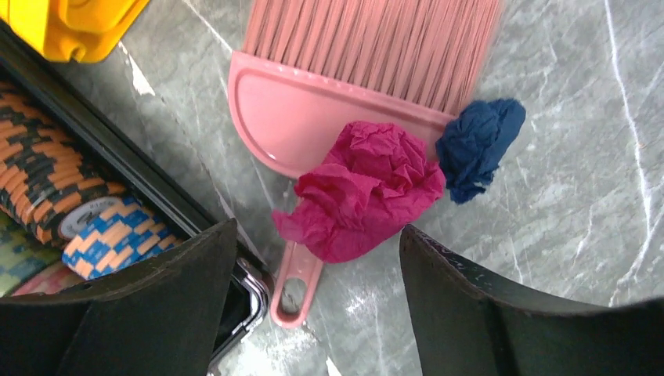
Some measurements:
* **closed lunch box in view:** No
* **magenta wad in frame:** Yes
* **the navy wad max extent (mm):** 54
* **pixel of the pink brush:** x=313, y=117
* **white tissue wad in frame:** No
